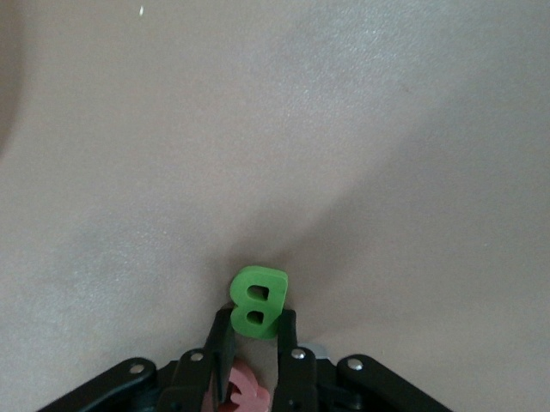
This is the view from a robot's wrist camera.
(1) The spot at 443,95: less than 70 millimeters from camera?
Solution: nope
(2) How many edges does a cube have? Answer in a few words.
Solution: Twelve edges
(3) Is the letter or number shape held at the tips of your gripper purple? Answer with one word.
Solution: No
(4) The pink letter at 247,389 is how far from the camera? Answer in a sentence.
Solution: Along the camera's viewing axis, the pink letter at 247,389 is 151 millimeters out.
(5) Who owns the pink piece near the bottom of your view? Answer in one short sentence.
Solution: I can't tell who owns it from a photo.
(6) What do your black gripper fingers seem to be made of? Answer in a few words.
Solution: Black plastic with metal screws
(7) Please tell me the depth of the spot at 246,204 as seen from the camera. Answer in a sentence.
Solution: The spot at 246,204 is at a depth of 151 millimeters.
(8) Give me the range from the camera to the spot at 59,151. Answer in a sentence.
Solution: The scene depth at the spot at 59,151 is 148 millimeters.
